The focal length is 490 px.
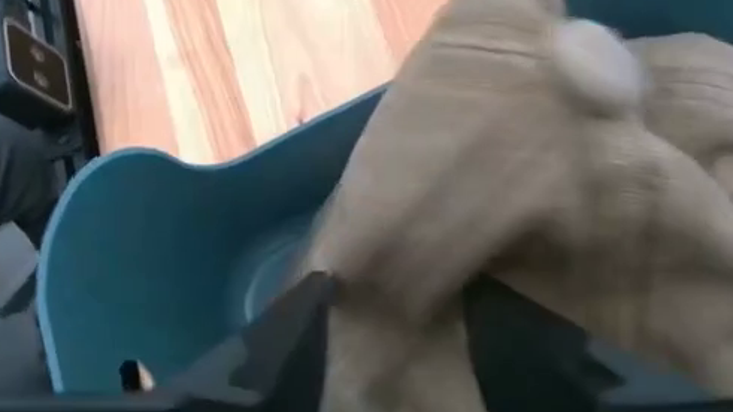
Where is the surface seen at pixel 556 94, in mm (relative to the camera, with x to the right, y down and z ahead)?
(35, -21, 91)

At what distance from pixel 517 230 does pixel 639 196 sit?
24 millimetres

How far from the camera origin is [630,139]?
9.1 centimetres

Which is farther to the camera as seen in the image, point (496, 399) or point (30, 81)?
point (30, 81)

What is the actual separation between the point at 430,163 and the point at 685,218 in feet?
0.163

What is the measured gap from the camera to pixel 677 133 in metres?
0.145

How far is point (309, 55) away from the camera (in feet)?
0.968

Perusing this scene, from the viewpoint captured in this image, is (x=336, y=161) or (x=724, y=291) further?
(x=336, y=161)

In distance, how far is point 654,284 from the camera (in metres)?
0.101

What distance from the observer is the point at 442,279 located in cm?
9.5

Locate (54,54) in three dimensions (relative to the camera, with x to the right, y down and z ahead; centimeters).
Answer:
(-19.0, -9.2, 29.1)

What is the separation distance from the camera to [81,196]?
15.5 cm

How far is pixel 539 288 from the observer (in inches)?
4.04

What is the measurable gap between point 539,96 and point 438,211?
28mm

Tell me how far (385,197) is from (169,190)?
119 millimetres

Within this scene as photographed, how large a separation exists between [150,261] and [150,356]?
0.117 ft

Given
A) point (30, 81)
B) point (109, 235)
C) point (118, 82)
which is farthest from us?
point (118, 82)

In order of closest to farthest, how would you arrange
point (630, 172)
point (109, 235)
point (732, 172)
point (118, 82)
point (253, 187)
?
point (630, 172), point (732, 172), point (109, 235), point (253, 187), point (118, 82)

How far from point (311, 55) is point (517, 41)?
0.220 meters

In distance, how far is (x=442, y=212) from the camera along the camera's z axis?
9.3 cm

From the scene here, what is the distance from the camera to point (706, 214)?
0.093 m

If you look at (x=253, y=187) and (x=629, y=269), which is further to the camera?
(x=253, y=187)

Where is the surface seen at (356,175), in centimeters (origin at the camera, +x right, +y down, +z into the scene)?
(-0.2, -0.6, 10.2)
